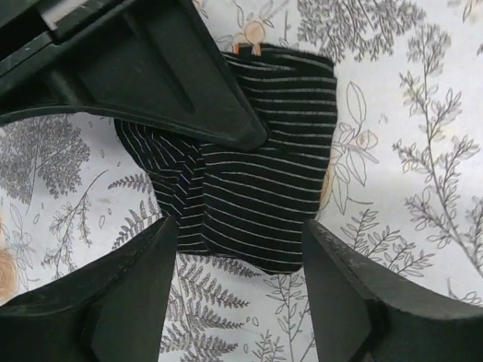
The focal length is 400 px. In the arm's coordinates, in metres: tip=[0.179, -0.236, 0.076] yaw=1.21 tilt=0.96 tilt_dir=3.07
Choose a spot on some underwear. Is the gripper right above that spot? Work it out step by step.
Underwear: at (240, 197)
Spot straight below the gripper: (278, 219)
Gap right in the image ≈ -0.019 m
Gap up in the image ≈ 0.011 m
Image right, in the arm's axes = (cos(yaw), sin(yaw)) = (cos(1.21), sin(1.21)) = (0.353, 0.936)
Image up, in the arm's axes = (-sin(yaw), cos(yaw)) = (-0.936, 0.353)
Move = gap right × image right + gap up × image up = -0.019 × (0.353, 0.936) + 0.011 × (-0.936, 0.353) = (-0.017, -0.014) m
New position = tip + move = (0.179, -0.236) + (-0.017, -0.014) = (0.162, -0.250) m
Length of the move = √((-0.017)² + (-0.014)²) = 0.022 m
Lined up (within 0.02 m)? 0.022 ≥ 0.02, so no
